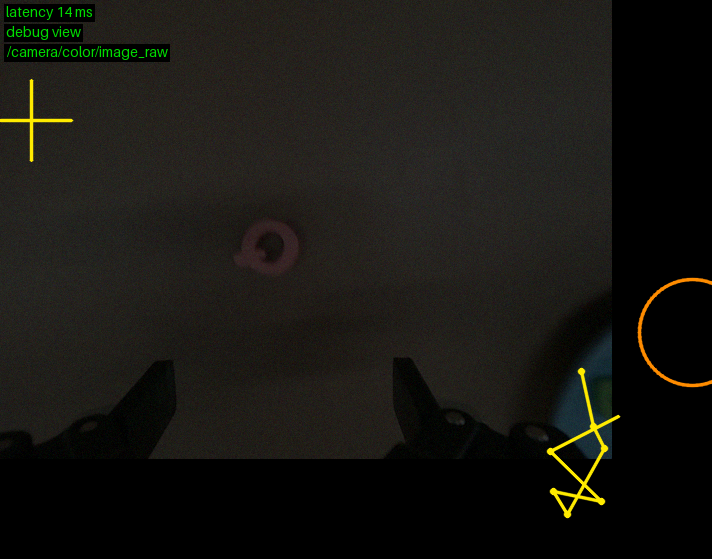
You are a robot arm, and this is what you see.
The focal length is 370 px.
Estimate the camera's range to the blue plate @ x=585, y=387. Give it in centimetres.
around 21.1 cm
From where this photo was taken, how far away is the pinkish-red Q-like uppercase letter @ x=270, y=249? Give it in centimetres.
around 22.4 cm
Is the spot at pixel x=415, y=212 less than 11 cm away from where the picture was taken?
no
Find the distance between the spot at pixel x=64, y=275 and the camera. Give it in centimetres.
around 23.3 cm
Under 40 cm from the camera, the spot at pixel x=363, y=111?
yes
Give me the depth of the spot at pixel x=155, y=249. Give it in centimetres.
around 22.9 cm
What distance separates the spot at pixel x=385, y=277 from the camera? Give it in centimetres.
around 22.1 cm
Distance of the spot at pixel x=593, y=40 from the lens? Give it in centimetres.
around 20.5 cm
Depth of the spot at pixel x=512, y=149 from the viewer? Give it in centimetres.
around 21.2 cm
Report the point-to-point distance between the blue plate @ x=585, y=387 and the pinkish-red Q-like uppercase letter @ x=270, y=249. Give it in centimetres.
around 20.0 cm
